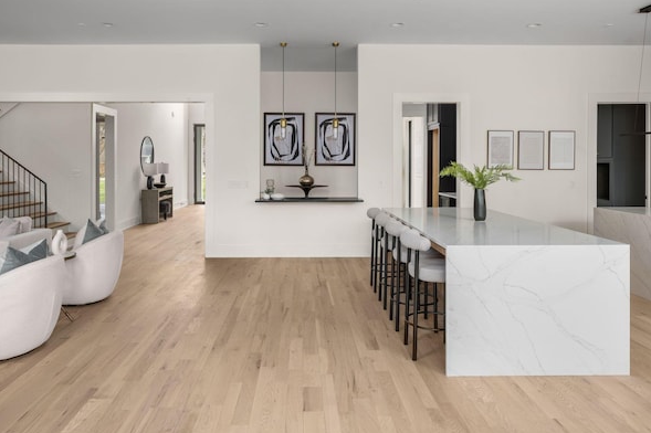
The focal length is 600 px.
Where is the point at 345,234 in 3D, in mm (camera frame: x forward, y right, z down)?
(7995, 262, 241)

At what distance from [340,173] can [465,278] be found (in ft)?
22.6

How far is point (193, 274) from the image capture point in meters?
6.69

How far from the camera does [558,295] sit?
11.2 feet

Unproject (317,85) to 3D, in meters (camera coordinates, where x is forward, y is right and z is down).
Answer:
(10.02, -0.13, -2.17)

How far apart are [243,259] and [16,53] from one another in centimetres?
390

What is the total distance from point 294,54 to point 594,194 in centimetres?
445

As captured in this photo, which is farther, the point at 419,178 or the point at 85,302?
the point at 419,178

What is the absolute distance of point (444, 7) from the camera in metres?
5.99

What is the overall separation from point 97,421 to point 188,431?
0.45 m

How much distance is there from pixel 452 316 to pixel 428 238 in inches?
25.3

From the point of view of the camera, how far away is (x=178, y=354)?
3.79 metres

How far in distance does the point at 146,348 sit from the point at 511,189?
554cm

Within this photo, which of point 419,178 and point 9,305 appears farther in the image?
point 419,178

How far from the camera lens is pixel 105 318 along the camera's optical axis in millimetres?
4681

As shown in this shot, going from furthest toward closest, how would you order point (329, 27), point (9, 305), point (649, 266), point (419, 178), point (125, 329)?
point (419, 178) > point (329, 27) > point (649, 266) > point (125, 329) > point (9, 305)

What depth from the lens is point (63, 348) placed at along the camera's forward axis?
388 cm

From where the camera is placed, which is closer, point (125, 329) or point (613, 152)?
point (125, 329)

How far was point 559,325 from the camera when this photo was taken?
341 centimetres

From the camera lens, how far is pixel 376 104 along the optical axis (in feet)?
25.5

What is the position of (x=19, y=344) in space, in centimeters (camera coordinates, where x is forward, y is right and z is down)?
(360, -184, 77)

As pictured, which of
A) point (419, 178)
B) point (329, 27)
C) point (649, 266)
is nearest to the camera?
point (649, 266)

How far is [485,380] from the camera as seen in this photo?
3.34 m
